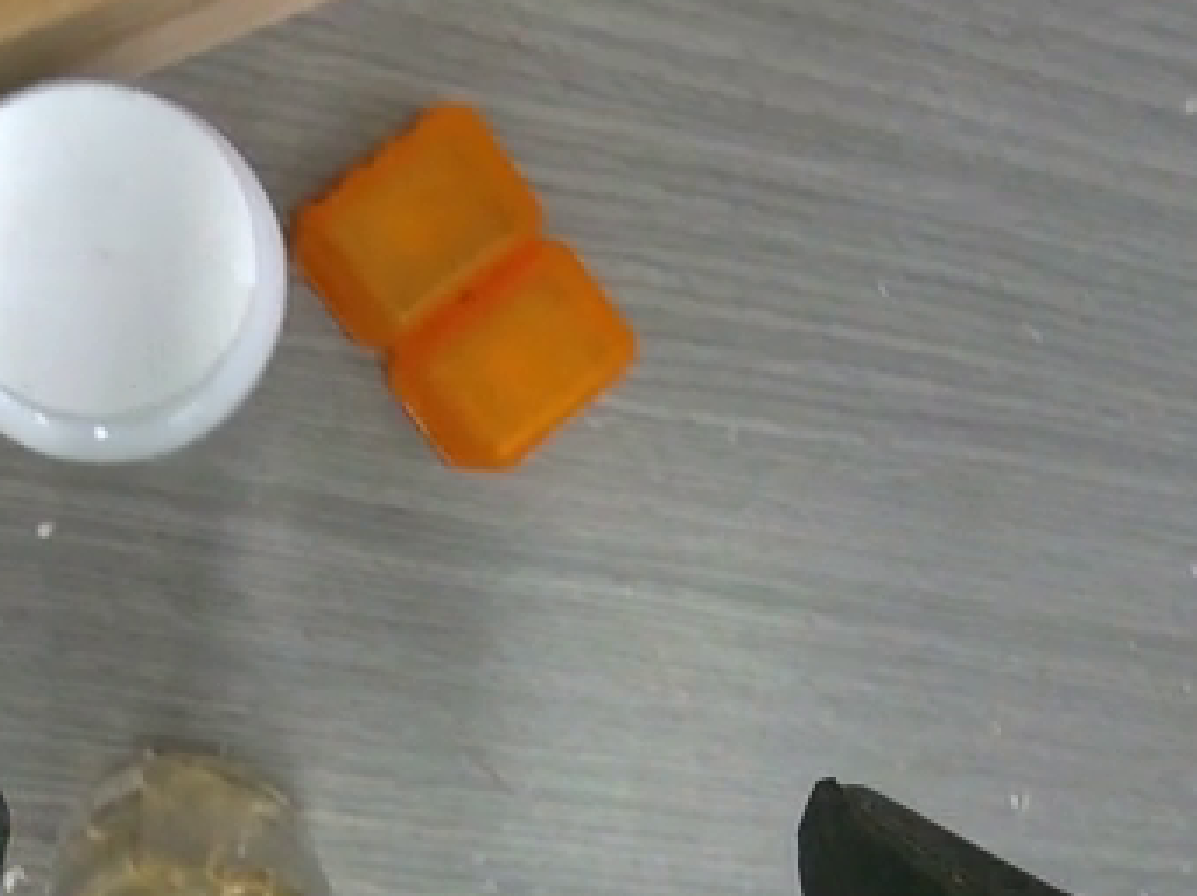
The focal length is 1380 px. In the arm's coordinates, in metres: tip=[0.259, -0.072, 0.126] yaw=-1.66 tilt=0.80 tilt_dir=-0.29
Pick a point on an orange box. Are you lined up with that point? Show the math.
Orange box: at (435, 211)
Spot straight below the gripper: (279, 673)
Gap right in the picture: about 0.023 m
Gap up in the picture: about 0.081 m
Picture right, in the arm's axes = (cos(yaw), sin(yaw)) = (cos(-1.66), sin(-1.66)) = (-0.089, -0.996)
Picture up, in the arm's axes = (-sin(yaw), cos(yaw)) = (0.996, -0.089)
Move = gap right * picture right + gap up * picture up = 0.023 * (-0.089, -0.996) + 0.081 * (0.996, -0.089) = (0.079, -0.030) m
New position = tip + move = (0.259, -0.072) + (0.079, -0.030) = (0.338, -0.102) m
Distance to move = sqrt(0.079^2 + (-0.030)^2) = 0.085 m
Lined up (within 0.02 m)? 0.085 >= 0.02, so no
